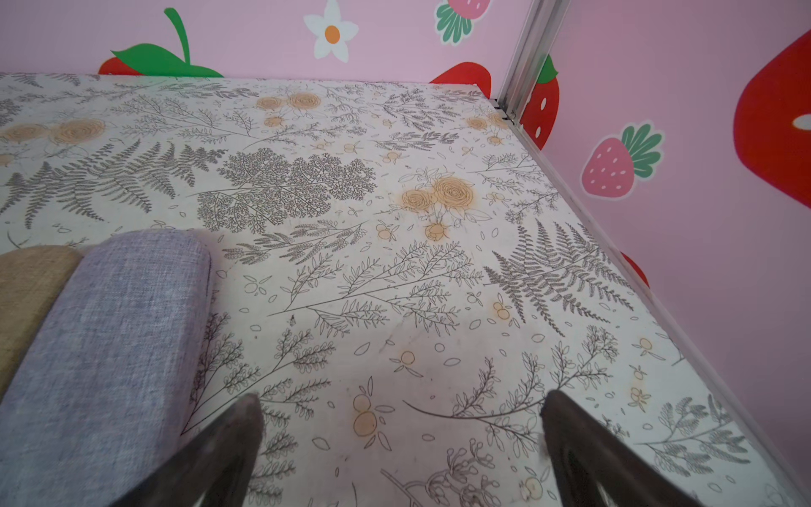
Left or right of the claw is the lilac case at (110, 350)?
left
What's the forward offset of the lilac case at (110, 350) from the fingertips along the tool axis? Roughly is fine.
5 cm
